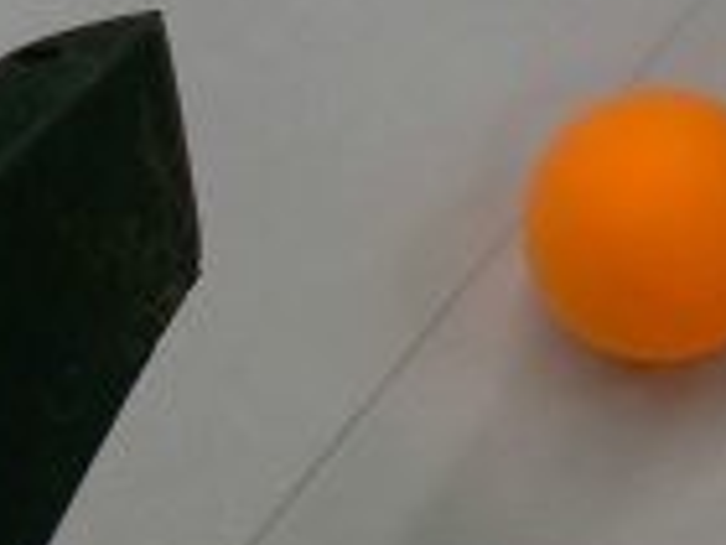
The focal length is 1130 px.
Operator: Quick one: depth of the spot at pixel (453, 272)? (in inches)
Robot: Roughly 7 inches from the viewpoint.
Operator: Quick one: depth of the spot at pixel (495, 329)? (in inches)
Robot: Roughly 7 inches from the viewpoint.
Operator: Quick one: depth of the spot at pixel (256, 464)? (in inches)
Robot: Roughly 7 inches from the viewpoint.
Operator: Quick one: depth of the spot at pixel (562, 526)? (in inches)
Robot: Roughly 7 inches from the viewpoint.
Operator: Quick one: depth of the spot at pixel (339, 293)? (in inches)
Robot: Roughly 7 inches from the viewpoint.
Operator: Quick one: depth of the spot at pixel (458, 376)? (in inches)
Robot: Roughly 7 inches from the viewpoint.
